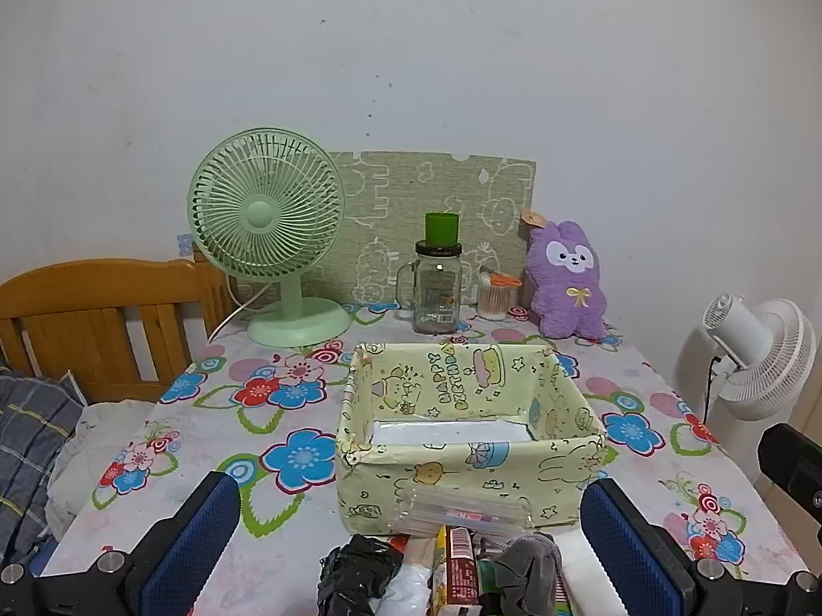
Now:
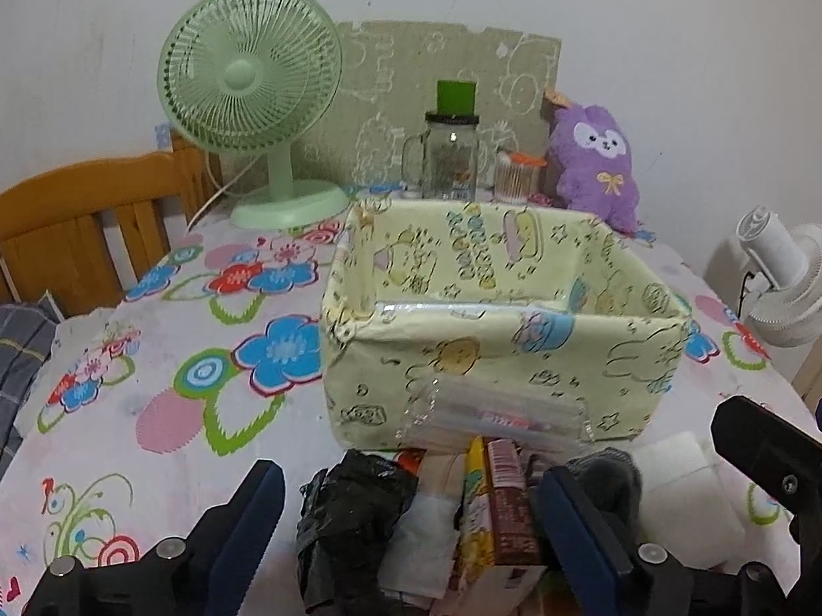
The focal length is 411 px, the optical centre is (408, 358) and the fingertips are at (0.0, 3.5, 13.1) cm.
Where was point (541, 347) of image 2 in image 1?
[487, 465]
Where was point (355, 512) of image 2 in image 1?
[360, 575]
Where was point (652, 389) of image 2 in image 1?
[580, 487]
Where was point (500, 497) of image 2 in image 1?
[454, 564]
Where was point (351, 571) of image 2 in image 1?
[357, 612]
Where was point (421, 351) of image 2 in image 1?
[404, 470]
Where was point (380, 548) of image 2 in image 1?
[376, 601]
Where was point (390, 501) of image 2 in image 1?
[383, 569]
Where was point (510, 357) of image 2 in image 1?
[466, 472]
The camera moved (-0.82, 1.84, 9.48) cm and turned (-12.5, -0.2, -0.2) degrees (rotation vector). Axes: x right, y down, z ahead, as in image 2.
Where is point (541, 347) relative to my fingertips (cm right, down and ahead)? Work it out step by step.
In image 1: (487, 465)
Lens distortion: small
With the camera's turn undone = (487, 465) rotated by (12.5, 0.2, 0.2) degrees = (486, 373)
Parallax in x = 486 - 541 = -55 px
Pixels from centre = 486 - 408 = 78 px
Depth = (focal length · move right - pixels from centre · move ahead) / parallax = (411 · (-0.82) - 78 · 9.48) / (-55) = (-337.02 - 739.44) / (-55) = -1076.46 / (-55) = 19.6 cm
Right of the camera ≈ 6.5 cm
Down from the camera ≈ -0.5 cm
From the fingertips = (right, down, depth) - fingertips = (6.5, -0.5, 19.6) - (0.0, 3.5, 13.1) = (6.5, -4.0, 6.5) cm
Between the fingers? no
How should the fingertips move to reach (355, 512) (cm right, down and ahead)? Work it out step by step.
In image 1: (360, 575)
Lens distortion: too large to triangulate
Depth ≈ 17.0 cm
Right of the camera ≈ -2.3 cm
Down from the camera ≈ 6.8 cm
From the fingertips = (right, down, depth) - fingertips = (-2.3, 6.8, 17.0) - (0.0, 3.5, 13.1) = (-2.3, 3.3, 3.9) cm
Between the fingers? no
